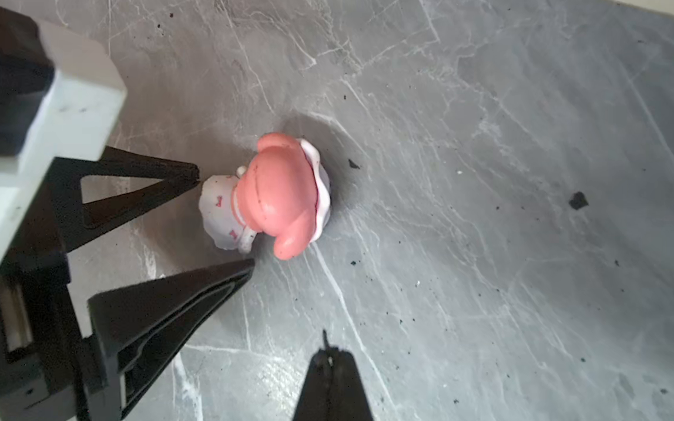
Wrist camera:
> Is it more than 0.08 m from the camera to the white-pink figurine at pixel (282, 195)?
yes
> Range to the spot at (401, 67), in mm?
about 200 mm
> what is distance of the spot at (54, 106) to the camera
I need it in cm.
about 10.3 cm
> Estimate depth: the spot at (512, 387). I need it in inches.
about 7.0 in
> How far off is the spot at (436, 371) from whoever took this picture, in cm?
about 18.9 cm
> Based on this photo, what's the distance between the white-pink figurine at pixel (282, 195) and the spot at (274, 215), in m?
about 0.009 m
